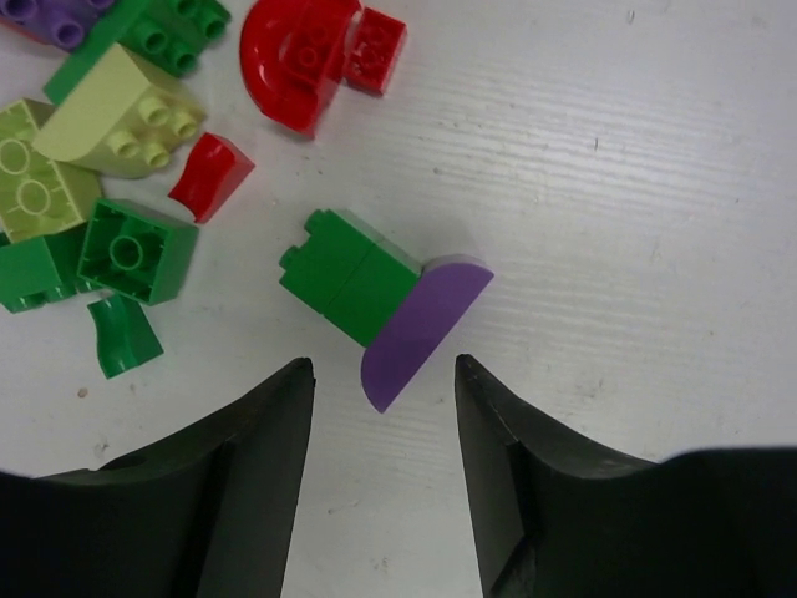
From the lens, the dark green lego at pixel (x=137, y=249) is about 191 millimetres away.
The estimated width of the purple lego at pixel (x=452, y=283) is 19 millimetres.
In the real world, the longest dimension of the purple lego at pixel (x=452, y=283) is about 59 millimetres.
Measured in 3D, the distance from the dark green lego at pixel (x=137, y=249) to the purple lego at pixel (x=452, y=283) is 124 millimetres.
